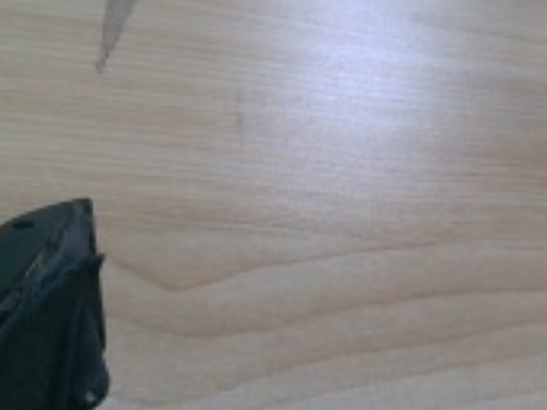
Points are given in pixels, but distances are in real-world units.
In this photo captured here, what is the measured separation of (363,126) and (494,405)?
0.091 metres

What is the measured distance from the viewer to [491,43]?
250 millimetres

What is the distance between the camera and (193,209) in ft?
0.585

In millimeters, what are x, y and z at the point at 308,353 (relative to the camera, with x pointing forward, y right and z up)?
(155, 8, -33)

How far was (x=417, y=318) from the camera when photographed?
165mm

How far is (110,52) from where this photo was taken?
8.48 inches

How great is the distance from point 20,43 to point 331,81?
3.72 inches

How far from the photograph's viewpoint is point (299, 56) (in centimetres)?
22.7

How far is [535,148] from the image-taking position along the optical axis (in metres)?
0.214

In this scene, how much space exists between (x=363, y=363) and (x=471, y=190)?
2.70 inches

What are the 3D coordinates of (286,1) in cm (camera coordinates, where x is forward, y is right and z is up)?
(24.8, 0.5, 7.1)

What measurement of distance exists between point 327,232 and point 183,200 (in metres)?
0.038

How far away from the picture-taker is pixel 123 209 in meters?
0.175

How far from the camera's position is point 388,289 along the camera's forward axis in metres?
0.170

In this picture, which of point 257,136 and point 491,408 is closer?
point 491,408

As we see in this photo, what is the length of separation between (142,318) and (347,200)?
2.54 inches

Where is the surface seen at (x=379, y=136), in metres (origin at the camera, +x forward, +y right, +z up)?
(0.207, 0.032, 0.020)

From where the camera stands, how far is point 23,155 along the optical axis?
7.21 inches

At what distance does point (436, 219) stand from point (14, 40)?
0.443ft
